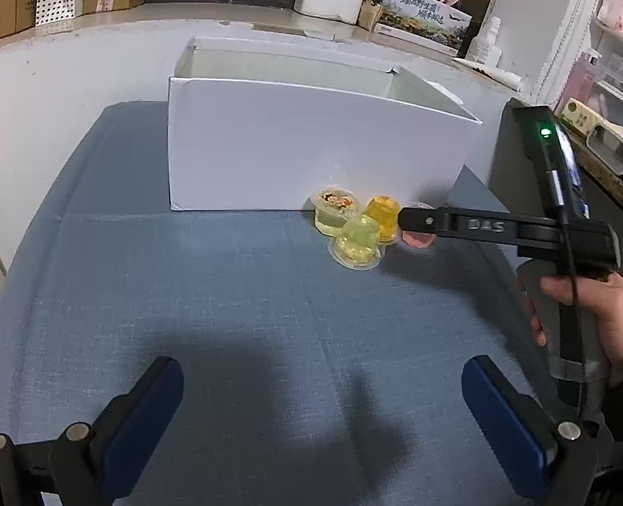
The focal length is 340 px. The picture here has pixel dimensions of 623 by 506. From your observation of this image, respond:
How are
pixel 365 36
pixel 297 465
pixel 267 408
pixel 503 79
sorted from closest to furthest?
pixel 297 465 < pixel 267 408 < pixel 365 36 < pixel 503 79

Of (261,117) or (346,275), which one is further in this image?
(346,275)

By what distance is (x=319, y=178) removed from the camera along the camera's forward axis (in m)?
0.293

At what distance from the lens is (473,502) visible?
14.8 cm

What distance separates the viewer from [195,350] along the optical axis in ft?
0.640

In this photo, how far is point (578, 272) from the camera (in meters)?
0.168

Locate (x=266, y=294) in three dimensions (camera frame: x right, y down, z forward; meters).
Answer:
(-0.032, 0.030, 0.238)

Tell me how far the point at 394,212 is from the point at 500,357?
157mm

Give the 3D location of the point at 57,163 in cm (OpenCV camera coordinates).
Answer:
(-47.8, -17.0, 49.1)

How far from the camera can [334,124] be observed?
25.6cm

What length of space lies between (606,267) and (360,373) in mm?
174

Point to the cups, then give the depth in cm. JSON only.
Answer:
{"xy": [356, 230], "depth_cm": 27.0}

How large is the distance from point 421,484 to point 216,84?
0.948 feet

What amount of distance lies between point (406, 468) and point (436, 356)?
89 mm

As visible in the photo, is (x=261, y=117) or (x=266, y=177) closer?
(x=261, y=117)

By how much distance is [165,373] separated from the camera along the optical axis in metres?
0.095

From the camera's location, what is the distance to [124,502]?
118mm

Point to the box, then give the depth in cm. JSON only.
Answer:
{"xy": [309, 148], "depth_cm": 26.9}

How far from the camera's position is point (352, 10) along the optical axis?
29.99 inches
